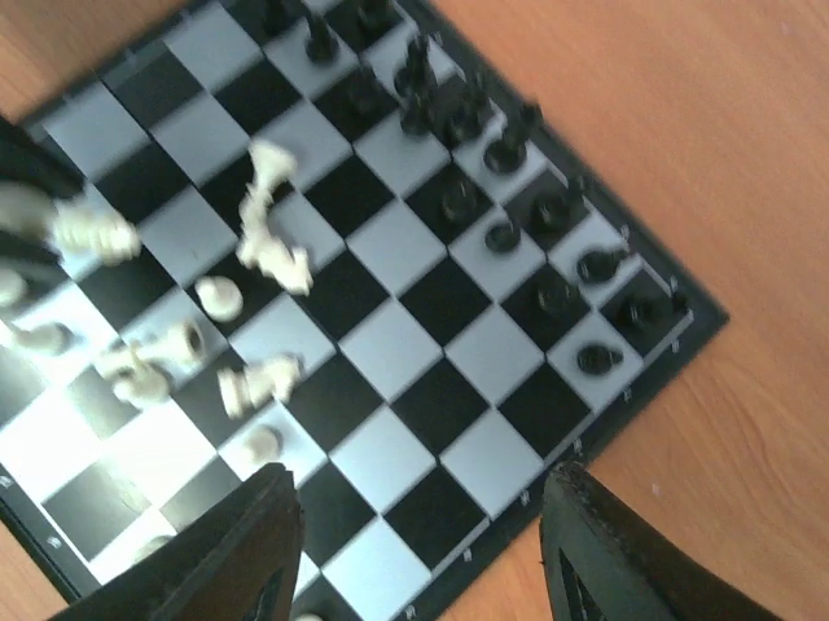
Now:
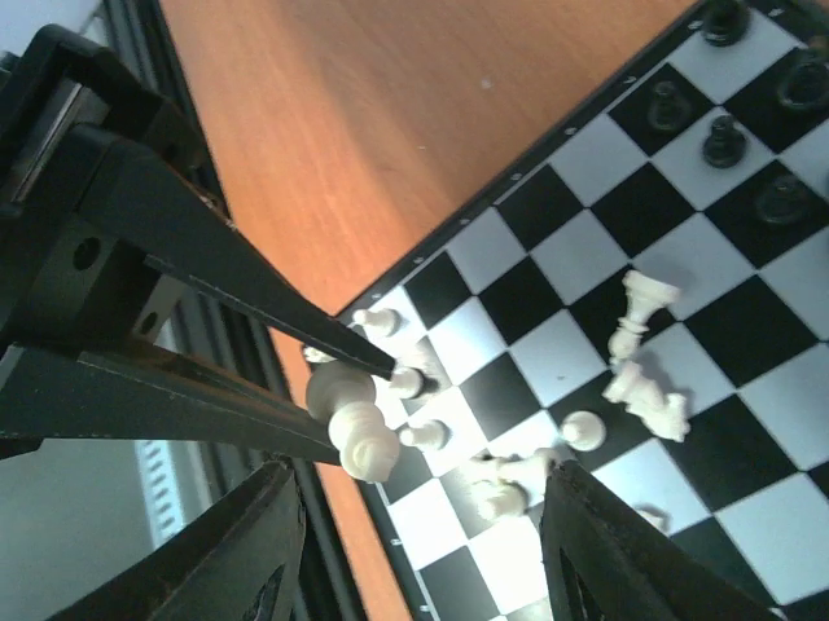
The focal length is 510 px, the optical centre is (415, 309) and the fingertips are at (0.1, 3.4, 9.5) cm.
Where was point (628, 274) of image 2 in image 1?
[252, 141]
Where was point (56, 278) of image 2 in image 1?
out of view
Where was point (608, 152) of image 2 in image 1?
[222, 38]
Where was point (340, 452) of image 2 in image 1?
out of view
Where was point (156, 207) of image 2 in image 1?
out of view
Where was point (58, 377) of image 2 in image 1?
out of view
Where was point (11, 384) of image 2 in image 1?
out of view
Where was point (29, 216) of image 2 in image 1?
out of view
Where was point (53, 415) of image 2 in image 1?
out of view
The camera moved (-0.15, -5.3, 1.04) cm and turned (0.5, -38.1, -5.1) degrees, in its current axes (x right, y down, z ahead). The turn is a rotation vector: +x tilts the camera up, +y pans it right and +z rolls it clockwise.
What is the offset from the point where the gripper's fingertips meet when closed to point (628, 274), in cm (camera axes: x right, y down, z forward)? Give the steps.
Match in image 1: (252, 141)
Lens distortion: small
With the camera's turn undone = (252, 141) rotated by (-0.5, 38.1, 5.1) degrees = (620, 144)
Disparity in y = 144 - 274 = -130 px
Pixels from centre = 144 - 309 = -165 px
Depth = (focal length * move down - pixels from centre * move ahead) / disparity = (510 * (-5.3) - (-165) * 1.04) / (-130) = (-2703 - (-171.6)) / (-130) = -2531.4 / (-130) = 19.5 cm
Right of the camera = (x - centre x) * depth / focal length = (628 - 415) * 19.5 / 510 = 8.1 cm
Down from the camera = (y - centre y) * depth / focal length = (274 - 309) * 19.5 / 510 = -1.3 cm
From the fingertips = (right, down, depth) - fingertips = (8.1, -1.3, 19.5) - (0.1, 3.4, 9.5) = (8.0, -4.7, 10.0) cm
If I closed now, would that point be between the fingertips? no
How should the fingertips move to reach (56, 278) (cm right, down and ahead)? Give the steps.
Match in image 1: out of view, so can't triangulate
Depth ≈ 10.9 cm
Right of the camera = (x - centre x) * depth / focal length = (56 - 415) * 10.9 / 510 = -7.7 cm
Down from the camera = (y - centre y) * depth / focal length = (278 - 309) * 10.9 / 510 = -0.7 cm
From the fingertips = (right, down, depth) - fingertips = (-7.7, -0.7, 10.9) - (0.1, 3.4, 9.5) = (-7.8, -4.1, 1.4) cm
If I closed now, would that point be between the fingertips? no
